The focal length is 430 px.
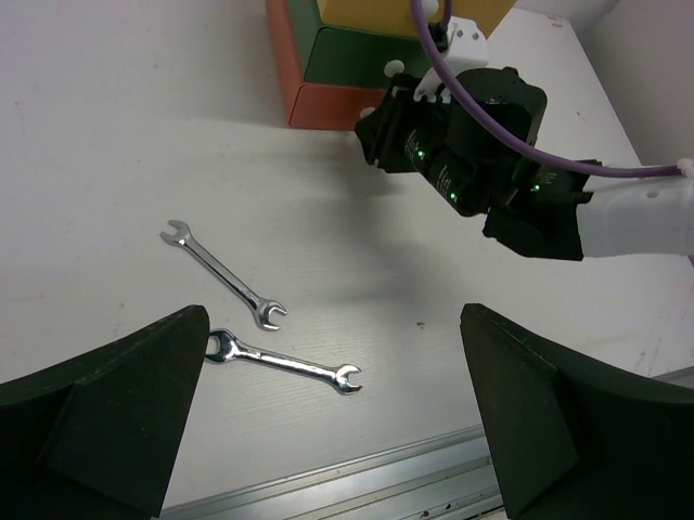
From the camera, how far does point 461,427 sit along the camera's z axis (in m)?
0.44

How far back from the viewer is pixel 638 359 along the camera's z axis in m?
0.56

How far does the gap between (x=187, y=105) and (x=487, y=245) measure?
401mm

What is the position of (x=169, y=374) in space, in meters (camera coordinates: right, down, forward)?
(-0.051, 0.031, 0.119)

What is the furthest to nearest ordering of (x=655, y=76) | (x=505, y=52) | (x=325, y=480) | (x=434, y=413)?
1. (x=655, y=76)
2. (x=505, y=52)
3. (x=434, y=413)
4. (x=325, y=480)

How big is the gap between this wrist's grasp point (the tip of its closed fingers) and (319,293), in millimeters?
295

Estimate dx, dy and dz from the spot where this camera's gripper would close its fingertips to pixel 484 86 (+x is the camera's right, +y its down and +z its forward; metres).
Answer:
(0.107, -0.151, 0.166)

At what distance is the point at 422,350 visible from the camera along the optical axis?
458 mm

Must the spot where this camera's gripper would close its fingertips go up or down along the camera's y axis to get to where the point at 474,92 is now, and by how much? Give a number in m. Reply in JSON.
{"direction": "up", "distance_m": 0.144}

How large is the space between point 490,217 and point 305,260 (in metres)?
0.20

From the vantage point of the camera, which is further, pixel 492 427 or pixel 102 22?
pixel 102 22

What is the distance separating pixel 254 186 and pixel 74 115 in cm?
19.3

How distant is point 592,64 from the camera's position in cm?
92.2

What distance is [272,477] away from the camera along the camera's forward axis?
1.195ft

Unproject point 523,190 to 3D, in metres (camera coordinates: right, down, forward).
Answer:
(0.138, -0.060, 0.336)

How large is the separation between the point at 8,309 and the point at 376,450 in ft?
1.12

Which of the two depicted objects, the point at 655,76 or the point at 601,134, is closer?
the point at 601,134

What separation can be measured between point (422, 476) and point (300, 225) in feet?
0.93

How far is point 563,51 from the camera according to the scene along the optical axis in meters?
0.82

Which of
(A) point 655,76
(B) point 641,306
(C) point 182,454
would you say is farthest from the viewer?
(A) point 655,76

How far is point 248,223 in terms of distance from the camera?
447 millimetres

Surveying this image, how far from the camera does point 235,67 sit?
1.716 feet

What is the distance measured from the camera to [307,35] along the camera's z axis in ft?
1.37

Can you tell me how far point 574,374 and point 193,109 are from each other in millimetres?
495

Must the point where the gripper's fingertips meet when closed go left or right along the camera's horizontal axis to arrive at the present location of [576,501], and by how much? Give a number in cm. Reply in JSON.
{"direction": "right", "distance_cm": 4.8}

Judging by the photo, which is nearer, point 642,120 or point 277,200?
point 277,200

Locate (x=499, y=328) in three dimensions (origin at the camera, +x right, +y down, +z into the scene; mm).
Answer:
(40, 17, 114)
